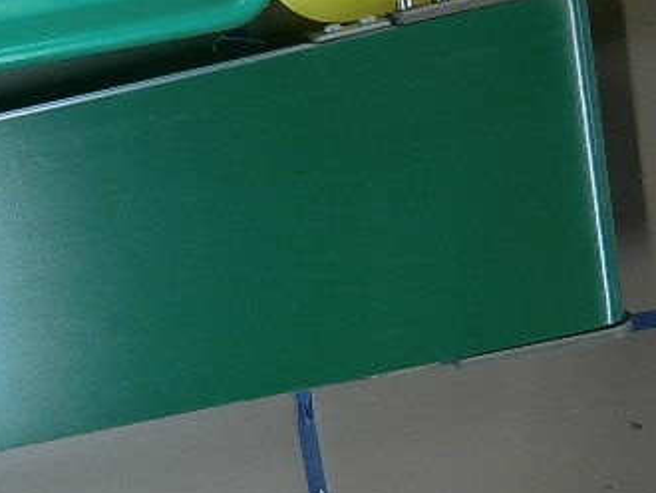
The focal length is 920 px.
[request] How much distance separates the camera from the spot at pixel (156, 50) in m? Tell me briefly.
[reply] 0.440 m.
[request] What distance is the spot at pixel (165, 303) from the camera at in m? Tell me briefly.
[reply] 0.406 m, roughly.
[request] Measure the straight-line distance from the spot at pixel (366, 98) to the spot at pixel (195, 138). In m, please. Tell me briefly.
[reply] roughly 0.074 m
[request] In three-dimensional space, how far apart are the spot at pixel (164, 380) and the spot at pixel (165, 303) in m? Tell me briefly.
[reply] ~0.037 m
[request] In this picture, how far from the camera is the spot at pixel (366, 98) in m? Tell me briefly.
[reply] Maybe 0.391 m.
